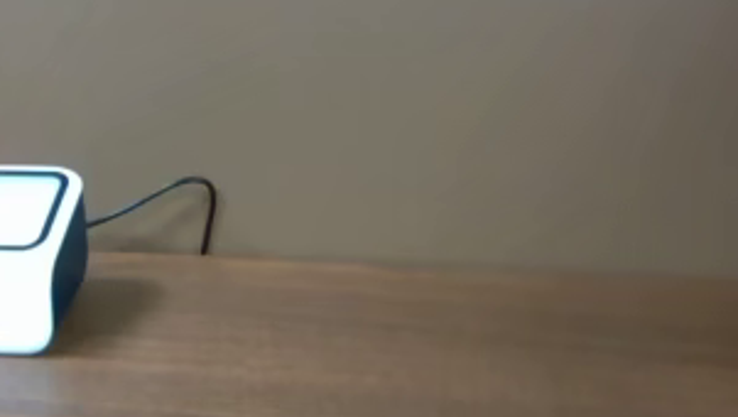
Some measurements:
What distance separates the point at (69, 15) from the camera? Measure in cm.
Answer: Close to 57.4 cm.
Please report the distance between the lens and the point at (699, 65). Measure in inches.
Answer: It's roughly 23.0 in from the lens.
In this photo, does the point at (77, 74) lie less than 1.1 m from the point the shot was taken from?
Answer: Yes
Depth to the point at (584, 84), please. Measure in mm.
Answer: It's 589 mm away.
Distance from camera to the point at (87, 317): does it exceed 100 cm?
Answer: No
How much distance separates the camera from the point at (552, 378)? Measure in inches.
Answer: 19.0 in, roughly.
